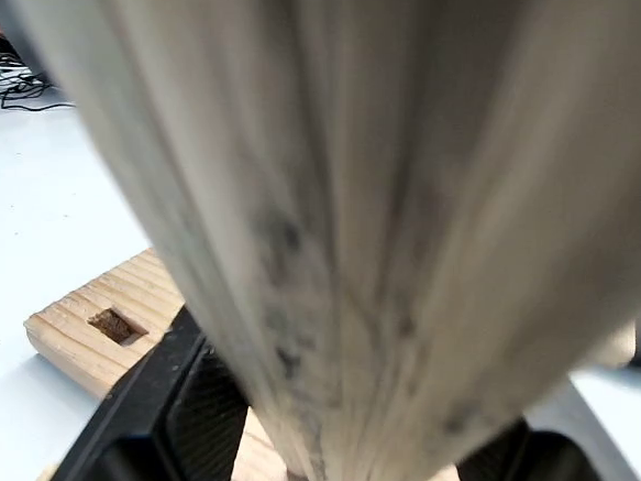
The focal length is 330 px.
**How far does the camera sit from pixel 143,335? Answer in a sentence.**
Seen from the camera, pixel 143,335 lies at a depth of 17.5 cm.

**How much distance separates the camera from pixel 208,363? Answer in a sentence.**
Relative to the camera, pixel 208,363 sits at a depth of 6.2 cm.

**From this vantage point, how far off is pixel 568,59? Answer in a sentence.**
The depth of pixel 568,59 is 3.1 cm.

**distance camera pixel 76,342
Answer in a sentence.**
The distance between the lens and pixel 76,342 is 16.8 cm.

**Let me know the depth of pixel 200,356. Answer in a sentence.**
The range from the camera to pixel 200,356 is 6.1 cm.

